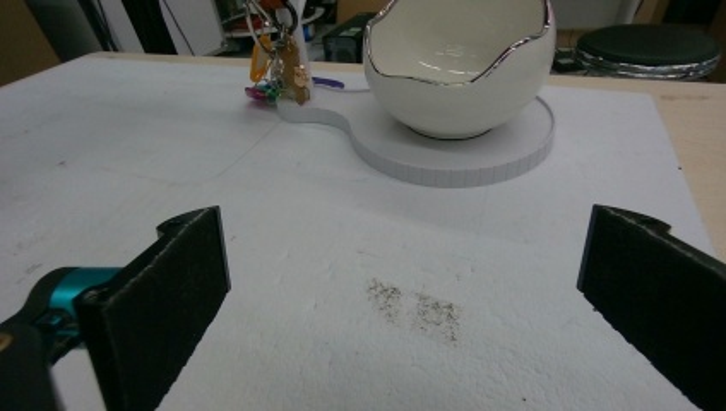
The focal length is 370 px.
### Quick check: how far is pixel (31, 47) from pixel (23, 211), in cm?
181.9

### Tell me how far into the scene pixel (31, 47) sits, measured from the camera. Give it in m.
1.552

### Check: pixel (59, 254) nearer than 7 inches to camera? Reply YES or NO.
NO

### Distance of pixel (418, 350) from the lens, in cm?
17.4

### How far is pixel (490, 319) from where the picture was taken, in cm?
18.2

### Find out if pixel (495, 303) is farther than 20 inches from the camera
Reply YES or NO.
NO

